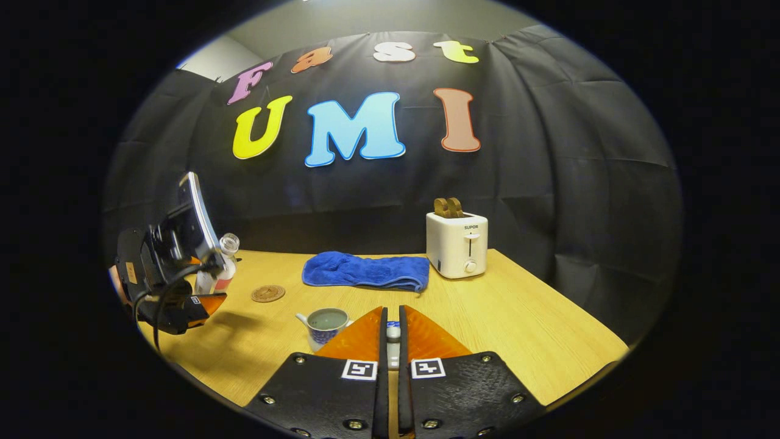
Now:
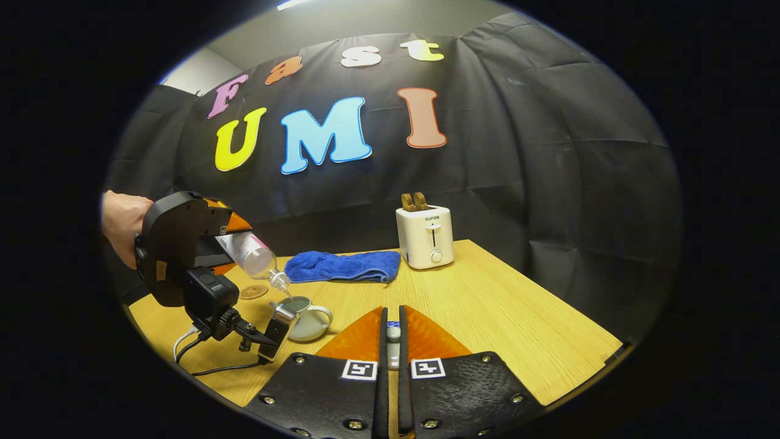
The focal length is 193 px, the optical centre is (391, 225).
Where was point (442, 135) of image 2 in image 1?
[476, 140]
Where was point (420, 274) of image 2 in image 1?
[452, 284]
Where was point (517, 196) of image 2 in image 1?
[546, 209]
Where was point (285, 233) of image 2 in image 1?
[304, 230]
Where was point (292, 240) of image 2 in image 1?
[311, 238]
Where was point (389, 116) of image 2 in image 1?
[424, 115]
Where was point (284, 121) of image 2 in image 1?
[311, 110]
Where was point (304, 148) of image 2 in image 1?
[332, 141]
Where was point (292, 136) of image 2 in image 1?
[320, 128]
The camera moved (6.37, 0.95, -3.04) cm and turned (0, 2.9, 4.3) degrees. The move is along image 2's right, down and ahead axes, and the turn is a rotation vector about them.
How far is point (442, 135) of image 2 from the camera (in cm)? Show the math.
Match in image 1: (476, 140)
Lens distortion: too large to triangulate
Estimated depth ≈ 64.9 cm
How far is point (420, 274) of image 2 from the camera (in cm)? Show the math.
Match in image 1: (452, 284)
Lens distortion: too large to triangulate
Estimated depth ≈ 46.4 cm
